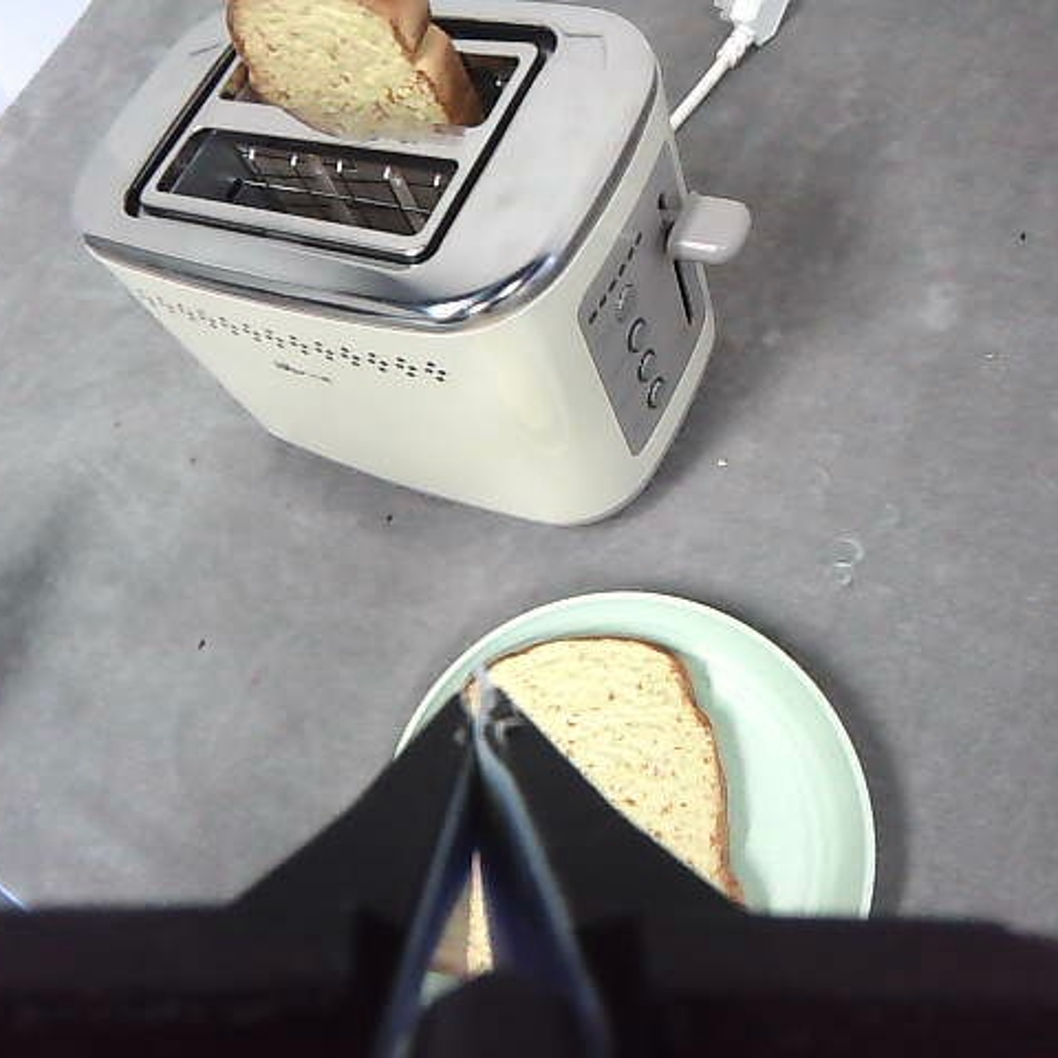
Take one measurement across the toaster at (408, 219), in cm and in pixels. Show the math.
Actual span ≈ 28.8 cm
Edges: (111, 129), (714, 313)
Apparent span = √((714 − 111)² + (313 − 129)²) = 630 px
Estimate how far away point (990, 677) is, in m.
0.399
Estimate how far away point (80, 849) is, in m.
0.502
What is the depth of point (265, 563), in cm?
54.5
